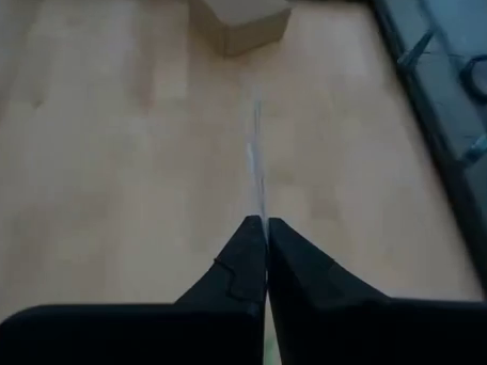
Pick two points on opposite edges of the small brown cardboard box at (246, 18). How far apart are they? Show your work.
Actual size ≈ 14.1 cm
Edges: (190, 18), (288, 18)
Size in pixels = 288 - 190 = 98 px
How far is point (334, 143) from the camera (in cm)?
42.9
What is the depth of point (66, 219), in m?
0.348
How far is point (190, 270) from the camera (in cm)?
33.5
